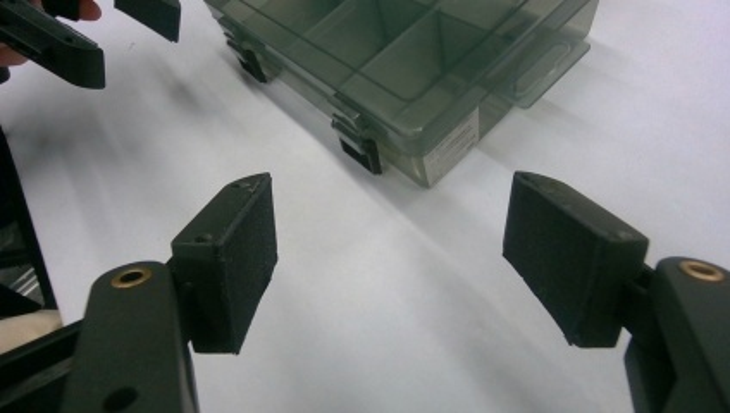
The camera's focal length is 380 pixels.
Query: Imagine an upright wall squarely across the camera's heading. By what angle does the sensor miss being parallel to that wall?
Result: 58 degrees
